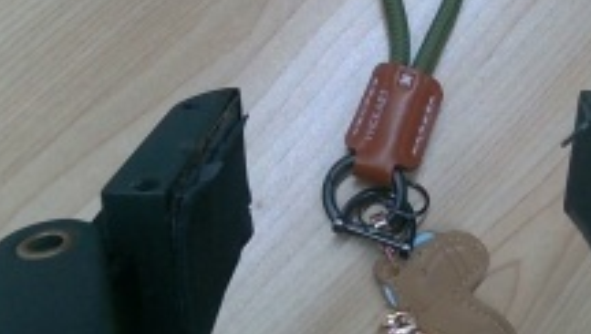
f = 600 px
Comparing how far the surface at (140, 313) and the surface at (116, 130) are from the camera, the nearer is the surface at (140, 313).
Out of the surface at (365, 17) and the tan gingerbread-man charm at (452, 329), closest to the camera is the tan gingerbread-man charm at (452, 329).
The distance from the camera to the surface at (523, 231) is 18.9 cm.
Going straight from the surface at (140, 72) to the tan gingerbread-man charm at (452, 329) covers 13.7 cm.
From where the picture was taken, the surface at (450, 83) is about 20.5 cm away.
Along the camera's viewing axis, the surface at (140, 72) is 21.7 cm out.
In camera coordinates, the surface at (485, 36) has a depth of 20.8 cm.
